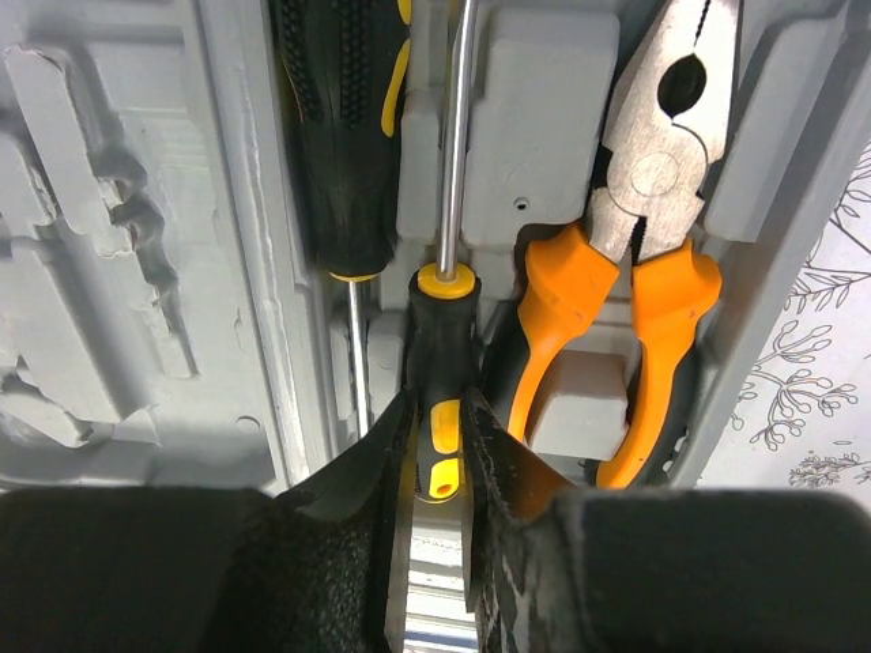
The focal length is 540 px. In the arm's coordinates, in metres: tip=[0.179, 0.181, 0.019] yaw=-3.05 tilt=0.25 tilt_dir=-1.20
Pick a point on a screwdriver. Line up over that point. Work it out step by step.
Screwdriver: pixel (437, 340)
Spot straight below the gripper: (437, 399)
Error right in the picture ~ 0.000 m
Error up in the picture ~ 0.022 m
Picture right, in the arm's axes = (cos(yaw), sin(yaw)) = (cos(-3.05), sin(-3.05)) = (-0.996, -0.091)
Picture up, in the arm's axes = (-sin(yaw), cos(yaw)) = (0.091, -0.996)
Move = error right * picture right + error up * picture up = 0.000 * (-0.996, -0.091) + 0.022 * (0.091, -0.996) = (0.002, -0.022) m
Target = tip + move = (0.179, 0.181) + (0.002, -0.022) = (0.181, 0.159) m
Distance to move = sqrt(0.002**2 + (-0.022)**2) = 0.022 m
Lined up before the move (within 0.02 m)? 0.022 >= 0.02, so no
